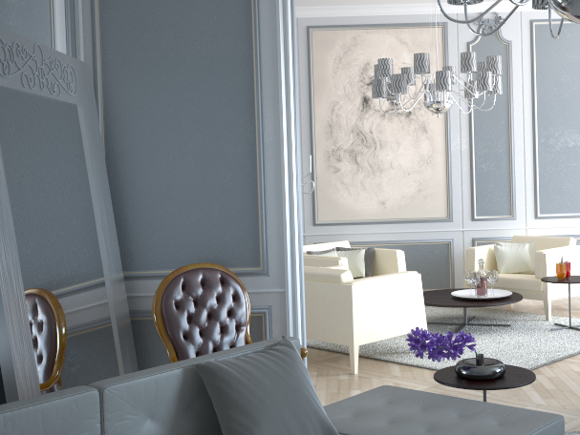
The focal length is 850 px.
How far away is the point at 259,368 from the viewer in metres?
2.65

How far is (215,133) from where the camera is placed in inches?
165

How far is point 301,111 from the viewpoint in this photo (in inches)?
307

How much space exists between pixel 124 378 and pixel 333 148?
5.51 metres

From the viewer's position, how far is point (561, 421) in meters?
2.89

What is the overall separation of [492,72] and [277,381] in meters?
4.11

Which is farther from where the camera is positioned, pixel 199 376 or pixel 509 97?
pixel 509 97

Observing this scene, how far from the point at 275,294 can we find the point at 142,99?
116 cm

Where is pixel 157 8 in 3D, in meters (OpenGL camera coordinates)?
(-0.65, 1.03, -4.18)

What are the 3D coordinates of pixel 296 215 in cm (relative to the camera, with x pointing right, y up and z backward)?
(3, 1, -422)

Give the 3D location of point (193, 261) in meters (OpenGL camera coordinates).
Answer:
(-0.47, -0.22, -4.24)

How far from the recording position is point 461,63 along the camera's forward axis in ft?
19.4

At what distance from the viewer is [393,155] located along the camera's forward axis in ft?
25.4

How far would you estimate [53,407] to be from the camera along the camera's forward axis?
89.1 inches

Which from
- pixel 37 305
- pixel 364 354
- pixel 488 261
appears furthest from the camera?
pixel 488 261

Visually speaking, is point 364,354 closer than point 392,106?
Yes

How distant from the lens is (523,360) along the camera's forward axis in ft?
17.3

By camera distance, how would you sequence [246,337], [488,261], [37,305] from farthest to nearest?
[488,261] → [246,337] → [37,305]

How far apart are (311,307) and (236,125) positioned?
170 centimetres

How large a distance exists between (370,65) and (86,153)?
4.29 m

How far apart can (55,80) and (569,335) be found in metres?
4.07

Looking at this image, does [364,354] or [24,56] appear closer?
[24,56]

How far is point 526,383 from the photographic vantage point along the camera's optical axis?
10.7 ft
